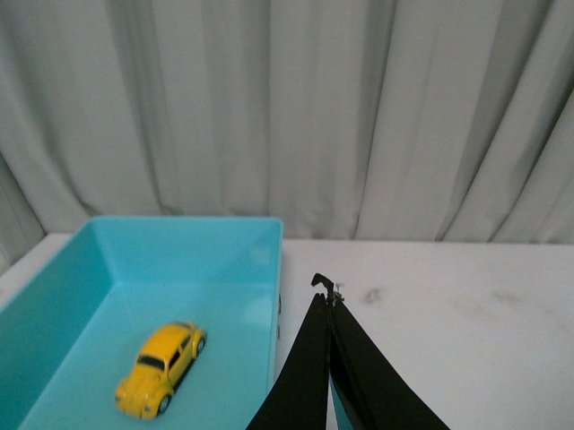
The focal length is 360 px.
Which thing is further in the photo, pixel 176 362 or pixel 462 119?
pixel 462 119

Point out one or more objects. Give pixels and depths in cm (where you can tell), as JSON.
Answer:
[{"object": "turquoise box", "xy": [179, 242]}, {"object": "yellow beetle toy", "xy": [161, 369], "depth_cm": 32.8}]

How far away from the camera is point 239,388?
35.0cm

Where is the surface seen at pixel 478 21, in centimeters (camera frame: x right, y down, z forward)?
(20.6, -21.3, 38.1)

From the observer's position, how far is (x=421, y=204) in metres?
0.524

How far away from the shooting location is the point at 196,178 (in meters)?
0.502

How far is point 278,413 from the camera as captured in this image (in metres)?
0.060

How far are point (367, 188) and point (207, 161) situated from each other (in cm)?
22.4

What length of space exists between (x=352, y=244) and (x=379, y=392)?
513mm

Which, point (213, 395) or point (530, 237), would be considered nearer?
point (213, 395)

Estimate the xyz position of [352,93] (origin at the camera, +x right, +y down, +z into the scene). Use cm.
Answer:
(7.8, -15.2, 42.8)

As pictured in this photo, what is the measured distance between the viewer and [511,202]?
20.76 inches

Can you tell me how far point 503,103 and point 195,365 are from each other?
1.584ft

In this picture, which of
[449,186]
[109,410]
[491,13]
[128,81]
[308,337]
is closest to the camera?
[308,337]

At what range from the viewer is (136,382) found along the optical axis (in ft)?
1.053

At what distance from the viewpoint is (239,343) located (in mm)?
398

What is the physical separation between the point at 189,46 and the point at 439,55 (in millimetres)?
282

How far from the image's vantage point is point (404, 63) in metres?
0.399
